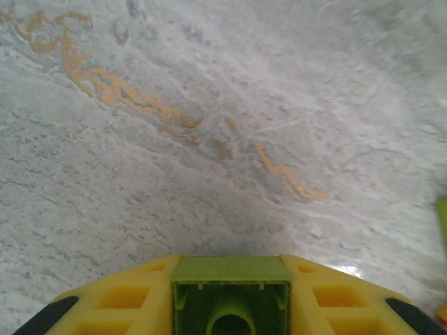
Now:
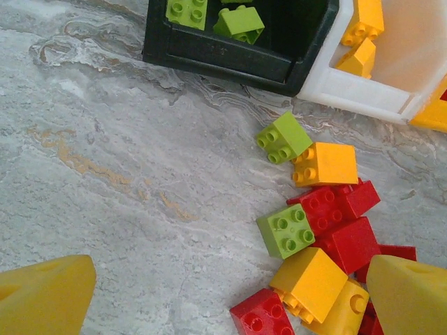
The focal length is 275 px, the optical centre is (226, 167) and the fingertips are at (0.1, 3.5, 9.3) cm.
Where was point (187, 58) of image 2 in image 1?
out of view
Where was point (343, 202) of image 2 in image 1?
out of view
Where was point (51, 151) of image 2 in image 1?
[50, 61]
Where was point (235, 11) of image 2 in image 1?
out of view
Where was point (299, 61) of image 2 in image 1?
out of view
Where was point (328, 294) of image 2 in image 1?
out of view
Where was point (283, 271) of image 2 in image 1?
out of view
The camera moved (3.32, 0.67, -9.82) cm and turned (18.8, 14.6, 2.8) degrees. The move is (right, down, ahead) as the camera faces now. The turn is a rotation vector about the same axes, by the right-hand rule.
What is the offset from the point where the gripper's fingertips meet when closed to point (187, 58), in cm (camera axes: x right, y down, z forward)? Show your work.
In image 1: out of view, so can't triangulate
Depth ≈ 18.6 cm
Right of the camera = (x − centre x) × depth / focal length = (187 − 226) × 18.6 / 275 = -2.6 cm
Down from the camera = (y − centre y) × depth / focal length = (58 − 167) × 18.6 / 275 = -7.4 cm
Offset = (right, down, depth) − fingertips = (-2.6, -7.4, 18.6) − (0.1, 3.5, 9.3) = (-2.7, -10.9, 9.3) cm
Is that point where the fingertips would close? no
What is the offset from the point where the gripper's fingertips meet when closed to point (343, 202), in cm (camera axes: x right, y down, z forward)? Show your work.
In image 1: out of view, so can't triangulate
Depth ≈ 21.2 cm
Right of the camera = (x − centre x) × depth / focal length = (343 − 226) × 21.2 / 275 = 9.0 cm
Down from the camera = (y − centre y) × depth / focal length = (202 − 167) × 21.2 / 275 = 2.7 cm
Offset = (right, down, depth) − fingertips = (9.0, 2.7, 21.2) − (0.1, 3.5, 9.3) = (8.9, -0.8, 11.9) cm
Is that point where the fingertips would close? no
